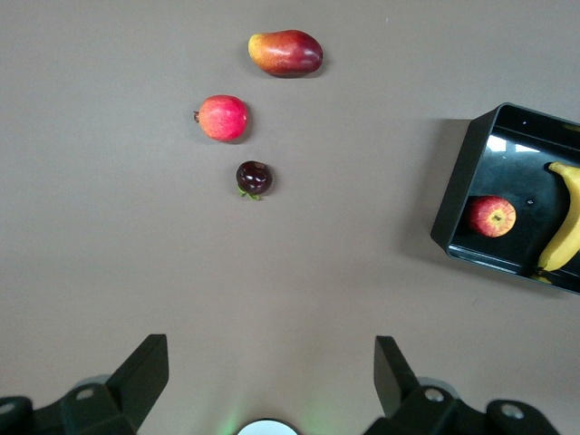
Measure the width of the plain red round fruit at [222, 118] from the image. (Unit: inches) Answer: 3.3 in
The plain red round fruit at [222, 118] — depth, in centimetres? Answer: 55.4 cm
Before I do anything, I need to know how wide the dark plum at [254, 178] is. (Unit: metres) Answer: 0.061 m
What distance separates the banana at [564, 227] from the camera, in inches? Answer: 23.9 in
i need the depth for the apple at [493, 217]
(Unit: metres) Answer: 0.566 m
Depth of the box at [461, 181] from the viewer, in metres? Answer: 0.561 m
